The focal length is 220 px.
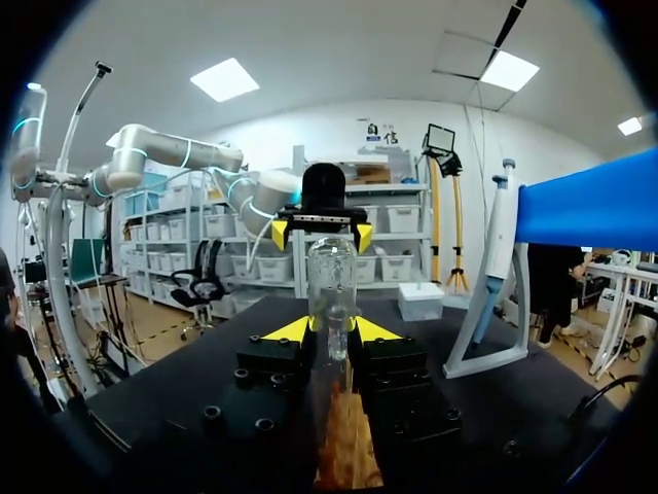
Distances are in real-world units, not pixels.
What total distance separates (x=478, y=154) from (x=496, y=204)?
2628 mm

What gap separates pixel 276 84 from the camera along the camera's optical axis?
191.8 cm

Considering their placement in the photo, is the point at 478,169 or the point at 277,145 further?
the point at 277,145

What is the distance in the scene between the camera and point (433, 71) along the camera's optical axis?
5.147ft

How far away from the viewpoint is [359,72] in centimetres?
175.4

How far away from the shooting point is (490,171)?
203.9cm

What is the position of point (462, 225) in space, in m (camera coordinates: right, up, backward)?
(1.428, 0.162, -2.106)

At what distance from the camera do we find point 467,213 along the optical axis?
209.4 cm

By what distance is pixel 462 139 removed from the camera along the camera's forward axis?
208.4 cm

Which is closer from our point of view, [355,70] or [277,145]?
[355,70]

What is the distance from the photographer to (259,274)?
1.995 metres

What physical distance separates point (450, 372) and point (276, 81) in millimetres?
2644

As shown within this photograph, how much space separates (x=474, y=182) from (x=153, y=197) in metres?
4.439

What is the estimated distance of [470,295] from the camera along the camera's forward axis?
1.612 feet

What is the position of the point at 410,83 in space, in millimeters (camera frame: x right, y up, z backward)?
(867, 1757, -1858)

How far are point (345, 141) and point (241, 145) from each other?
1426 mm

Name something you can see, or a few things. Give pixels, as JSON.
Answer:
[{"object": "test tube", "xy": [331, 283]}]

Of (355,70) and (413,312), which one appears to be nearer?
(413,312)
